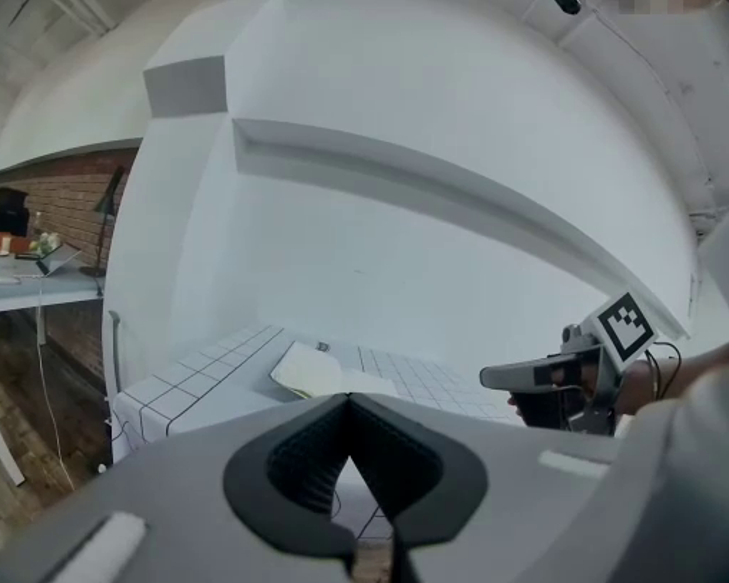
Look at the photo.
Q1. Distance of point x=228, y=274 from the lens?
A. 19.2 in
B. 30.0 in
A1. B.

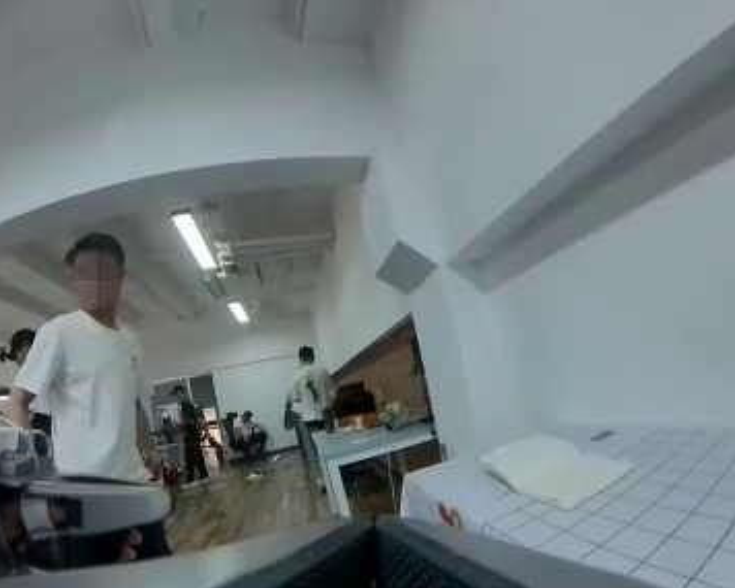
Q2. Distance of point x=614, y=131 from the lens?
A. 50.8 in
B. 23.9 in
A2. B.

